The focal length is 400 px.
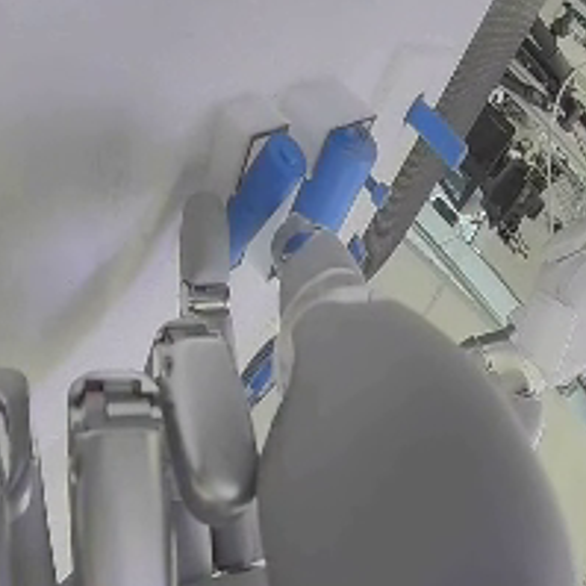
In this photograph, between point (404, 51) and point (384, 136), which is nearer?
point (404, 51)

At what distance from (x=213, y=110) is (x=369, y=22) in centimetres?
7.8

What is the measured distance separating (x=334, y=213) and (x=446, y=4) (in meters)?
0.129

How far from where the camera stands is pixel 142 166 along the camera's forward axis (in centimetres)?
9.9

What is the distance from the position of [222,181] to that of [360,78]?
0.283ft

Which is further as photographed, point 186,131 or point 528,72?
point 528,72

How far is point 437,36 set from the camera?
0.210 meters

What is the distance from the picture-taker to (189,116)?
10.2 centimetres

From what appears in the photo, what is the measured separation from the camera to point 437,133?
0.232 metres

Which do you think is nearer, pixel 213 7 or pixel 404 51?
pixel 213 7

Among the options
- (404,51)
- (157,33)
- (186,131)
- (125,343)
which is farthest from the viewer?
(404,51)

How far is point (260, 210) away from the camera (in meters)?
0.119

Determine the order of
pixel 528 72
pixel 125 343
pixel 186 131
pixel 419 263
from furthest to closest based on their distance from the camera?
pixel 419 263 → pixel 528 72 → pixel 125 343 → pixel 186 131

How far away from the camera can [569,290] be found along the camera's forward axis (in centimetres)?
29.8

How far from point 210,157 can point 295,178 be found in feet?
0.088

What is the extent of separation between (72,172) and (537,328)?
13.98 inches

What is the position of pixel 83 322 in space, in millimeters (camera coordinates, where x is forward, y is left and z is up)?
(116, 67, -7)

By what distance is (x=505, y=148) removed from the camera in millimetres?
1660

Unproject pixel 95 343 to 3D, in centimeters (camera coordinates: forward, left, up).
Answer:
(12.8, 6.9, -1.3)

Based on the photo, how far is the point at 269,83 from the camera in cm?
12.1

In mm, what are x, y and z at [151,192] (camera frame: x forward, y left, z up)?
(108, 40, 23)

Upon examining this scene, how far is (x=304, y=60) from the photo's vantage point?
0.127 metres

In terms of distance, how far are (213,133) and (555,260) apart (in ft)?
1.101
